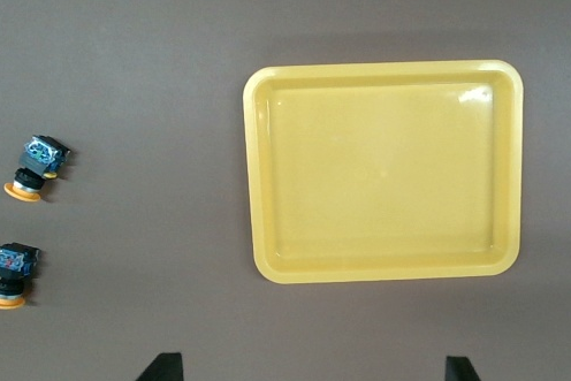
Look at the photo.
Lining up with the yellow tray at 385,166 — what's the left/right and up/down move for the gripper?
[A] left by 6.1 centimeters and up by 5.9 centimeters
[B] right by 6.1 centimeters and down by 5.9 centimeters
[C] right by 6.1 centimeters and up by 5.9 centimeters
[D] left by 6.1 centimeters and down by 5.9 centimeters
C

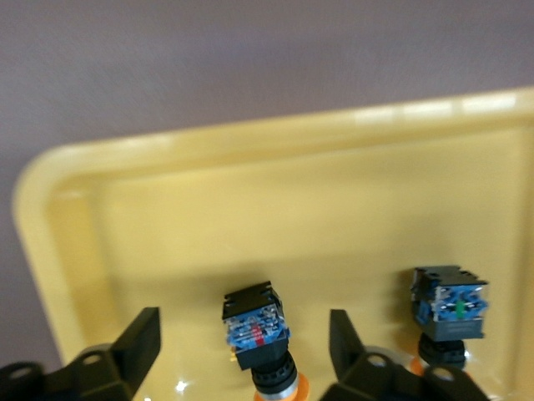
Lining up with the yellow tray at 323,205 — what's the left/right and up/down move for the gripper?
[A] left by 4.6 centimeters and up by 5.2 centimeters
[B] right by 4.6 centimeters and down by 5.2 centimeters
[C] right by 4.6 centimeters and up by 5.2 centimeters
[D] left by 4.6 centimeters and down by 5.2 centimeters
C

